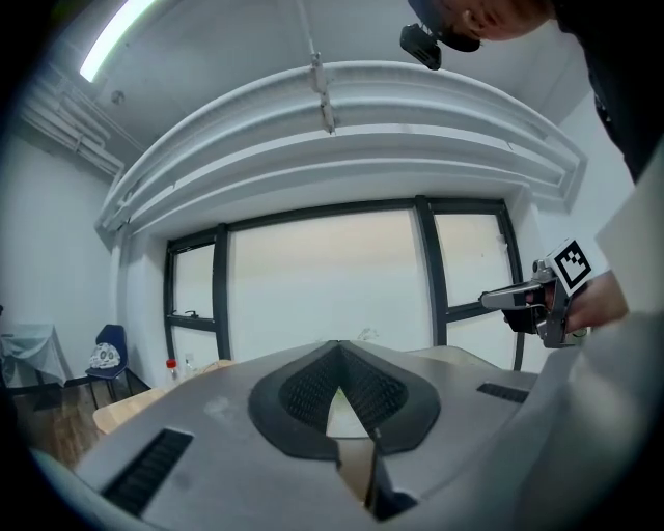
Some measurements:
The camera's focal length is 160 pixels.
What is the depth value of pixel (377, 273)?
103.7 centimeters
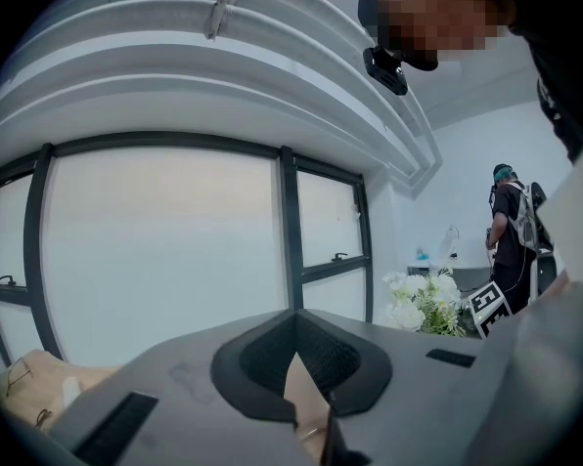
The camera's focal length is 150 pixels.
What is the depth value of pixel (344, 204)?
126.5 centimeters
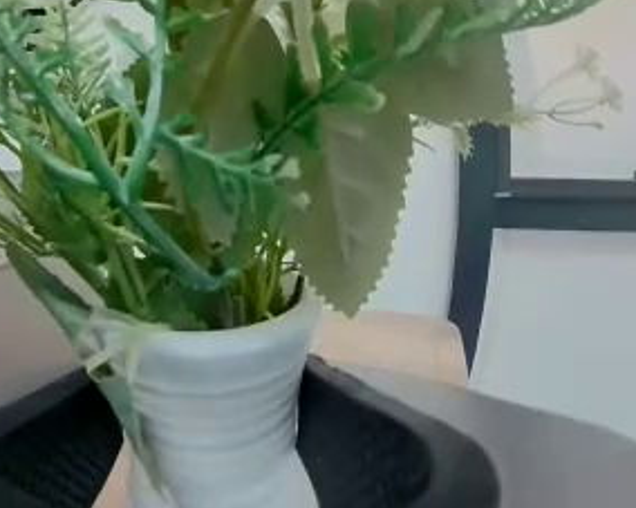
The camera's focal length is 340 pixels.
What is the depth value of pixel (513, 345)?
76.2 centimeters
